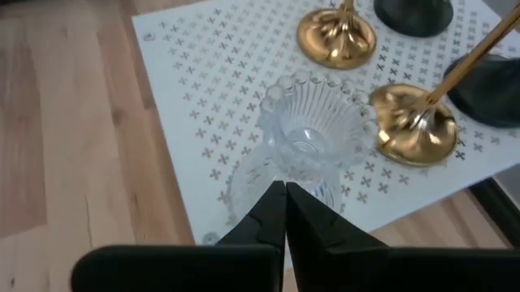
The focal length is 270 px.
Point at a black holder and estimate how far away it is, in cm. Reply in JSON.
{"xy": [418, 19], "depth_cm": 22.5}
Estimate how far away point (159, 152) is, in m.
0.341
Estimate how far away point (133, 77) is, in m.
0.393
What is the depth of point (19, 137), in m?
0.341
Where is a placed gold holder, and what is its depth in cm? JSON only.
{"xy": [335, 33], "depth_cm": 20.5}
